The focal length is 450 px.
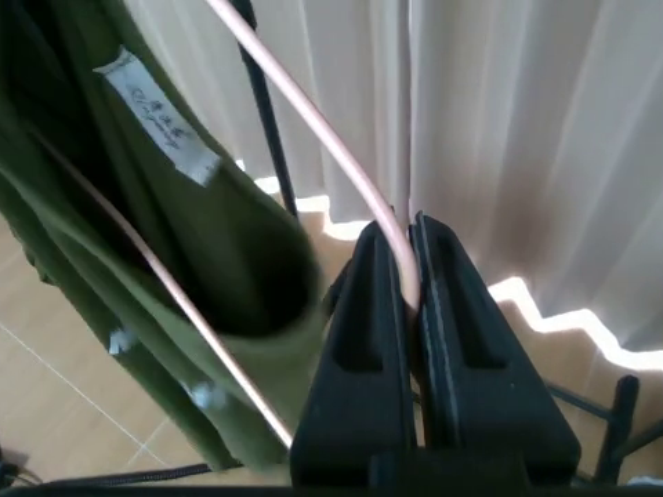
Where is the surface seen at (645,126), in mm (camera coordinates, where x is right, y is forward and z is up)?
(493, 661, 193)

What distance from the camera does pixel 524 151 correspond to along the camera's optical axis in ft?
2.650

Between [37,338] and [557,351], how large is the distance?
4.493 feet

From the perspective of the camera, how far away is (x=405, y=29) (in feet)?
2.453

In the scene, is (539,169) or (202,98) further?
(202,98)

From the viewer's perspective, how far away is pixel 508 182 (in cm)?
88.5

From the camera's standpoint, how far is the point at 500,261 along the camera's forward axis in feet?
3.598

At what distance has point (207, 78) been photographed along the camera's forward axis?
1124mm

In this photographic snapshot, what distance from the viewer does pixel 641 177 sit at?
728 mm

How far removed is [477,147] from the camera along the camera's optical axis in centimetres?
86.4

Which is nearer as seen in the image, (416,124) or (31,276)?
(416,124)

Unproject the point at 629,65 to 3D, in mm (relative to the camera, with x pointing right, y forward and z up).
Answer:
(429, 609, 265)

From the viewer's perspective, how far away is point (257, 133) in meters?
1.227

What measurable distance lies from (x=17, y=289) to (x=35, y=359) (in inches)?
10.22

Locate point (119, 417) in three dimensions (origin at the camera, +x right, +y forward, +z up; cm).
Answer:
(-51.6, 114.5, -41.5)

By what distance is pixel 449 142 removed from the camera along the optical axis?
0.885 meters

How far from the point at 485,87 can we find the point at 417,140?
20.0 centimetres

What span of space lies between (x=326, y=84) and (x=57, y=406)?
1.034m

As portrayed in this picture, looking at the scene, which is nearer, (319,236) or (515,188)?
(515,188)

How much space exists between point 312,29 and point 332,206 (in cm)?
52.5

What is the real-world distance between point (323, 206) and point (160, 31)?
1.929 ft
